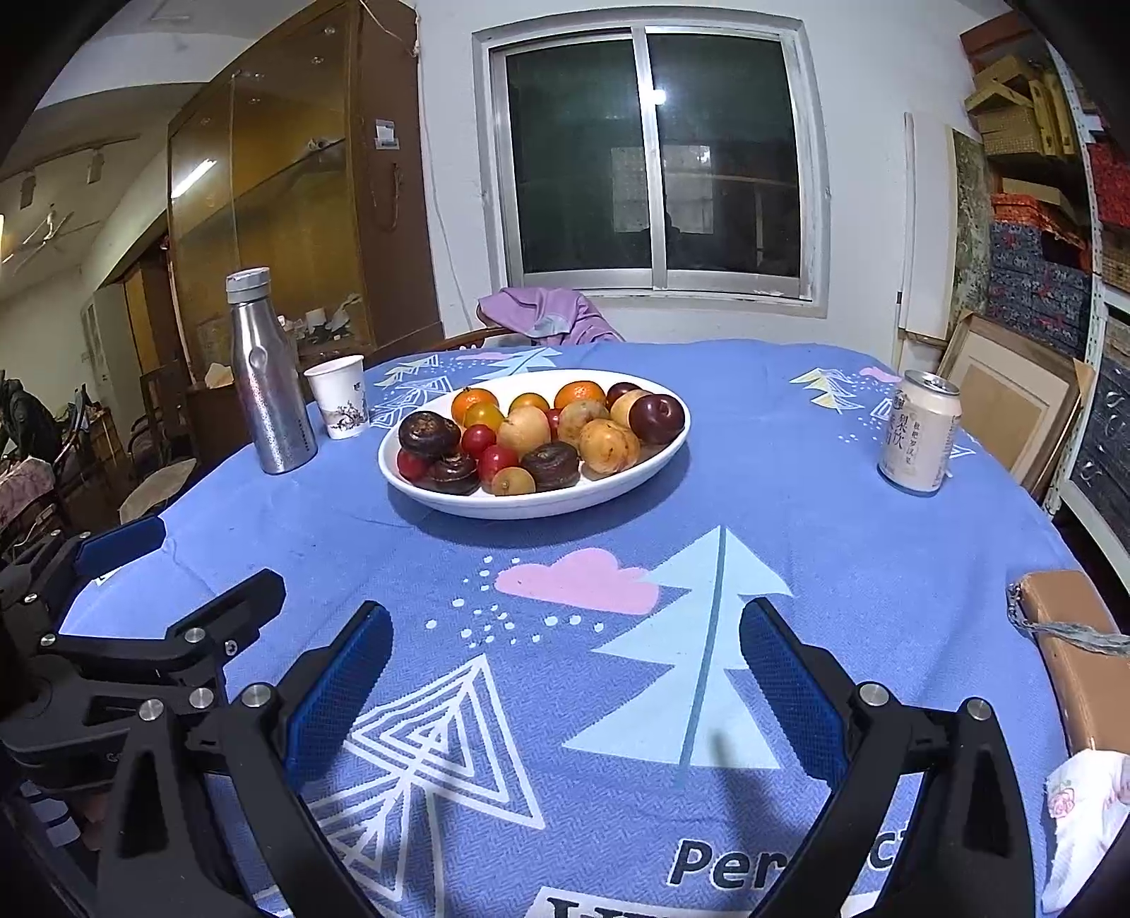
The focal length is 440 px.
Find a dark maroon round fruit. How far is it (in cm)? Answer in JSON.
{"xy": [657, 419], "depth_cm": 29.8}
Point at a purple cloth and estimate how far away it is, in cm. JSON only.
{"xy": [543, 313], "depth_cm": 117.8}
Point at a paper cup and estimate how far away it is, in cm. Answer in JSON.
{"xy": [335, 380], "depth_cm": 41.9}
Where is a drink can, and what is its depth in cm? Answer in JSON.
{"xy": [924, 419], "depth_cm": 24.8}
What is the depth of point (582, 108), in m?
1.148
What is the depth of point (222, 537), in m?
0.292
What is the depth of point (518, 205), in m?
1.413
